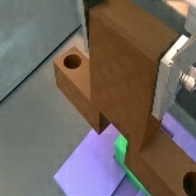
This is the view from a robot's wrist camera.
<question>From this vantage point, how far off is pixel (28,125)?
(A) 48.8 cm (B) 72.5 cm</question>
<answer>(A) 48.8 cm</answer>
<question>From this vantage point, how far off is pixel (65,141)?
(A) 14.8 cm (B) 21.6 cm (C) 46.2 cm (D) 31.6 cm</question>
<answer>(C) 46.2 cm</answer>
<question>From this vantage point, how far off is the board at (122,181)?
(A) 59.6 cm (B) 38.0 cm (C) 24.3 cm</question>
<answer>(B) 38.0 cm</answer>
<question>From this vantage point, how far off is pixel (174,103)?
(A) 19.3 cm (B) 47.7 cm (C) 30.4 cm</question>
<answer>(B) 47.7 cm</answer>
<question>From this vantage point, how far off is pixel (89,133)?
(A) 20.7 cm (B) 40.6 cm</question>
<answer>(B) 40.6 cm</answer>
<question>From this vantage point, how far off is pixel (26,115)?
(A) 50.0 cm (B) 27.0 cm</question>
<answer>(A) 50.0 cm</answer>
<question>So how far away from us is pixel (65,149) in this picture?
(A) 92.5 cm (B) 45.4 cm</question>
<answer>(B) 45.4 cm</answer>
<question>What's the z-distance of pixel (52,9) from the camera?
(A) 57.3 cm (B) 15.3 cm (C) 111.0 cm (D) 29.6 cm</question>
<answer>(A) 57.3 cm</answer>
